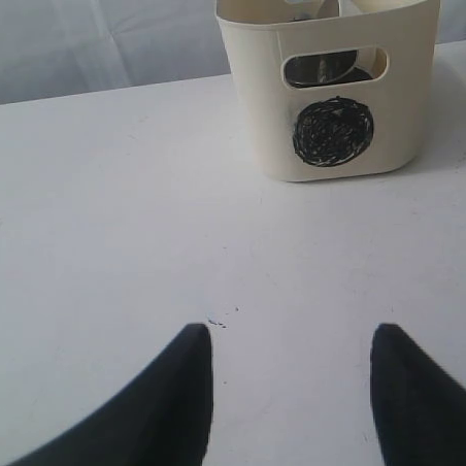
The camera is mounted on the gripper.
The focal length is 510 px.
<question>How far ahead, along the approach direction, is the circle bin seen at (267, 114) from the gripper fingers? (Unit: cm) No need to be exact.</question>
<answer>Roughly 28 cm.</answer>
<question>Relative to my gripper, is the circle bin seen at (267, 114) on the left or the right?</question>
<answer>Going by the photo, left.</answer>
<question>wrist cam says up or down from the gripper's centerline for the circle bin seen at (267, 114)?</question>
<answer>Go up.</answer>
